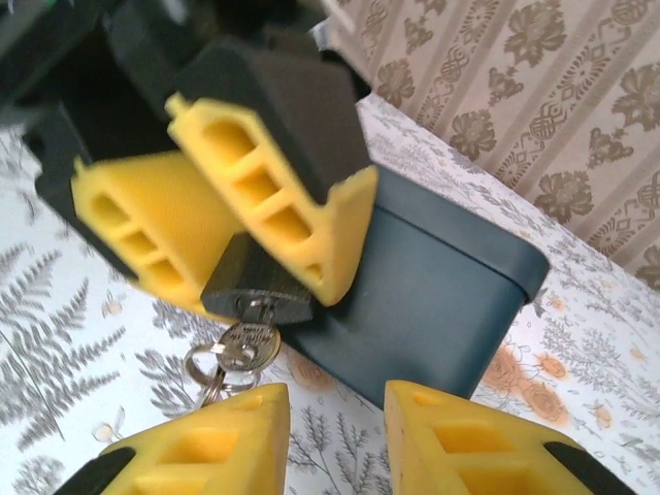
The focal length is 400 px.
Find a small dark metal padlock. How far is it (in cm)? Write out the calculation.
Position in the image: (241, 279)
Opposite edges: (218, 263), (284, 324)
Apparent size = √((284 − 218)² + (324 − 263)²) = 90 px
Real size ≈ 2.7 cm
Depth = focal length × real size / apparent size = 400 × 2.7 / 90 = 12.0 cm
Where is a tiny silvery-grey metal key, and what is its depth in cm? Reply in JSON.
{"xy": [248, 344], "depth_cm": 10.5}
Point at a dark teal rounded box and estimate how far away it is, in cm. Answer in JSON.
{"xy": [443, 299], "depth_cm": 13.5}
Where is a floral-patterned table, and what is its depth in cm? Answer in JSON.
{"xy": [62, 340], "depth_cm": 21.8}
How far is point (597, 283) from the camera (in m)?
0.423
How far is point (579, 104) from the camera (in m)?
0.454
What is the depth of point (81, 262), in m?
0.255
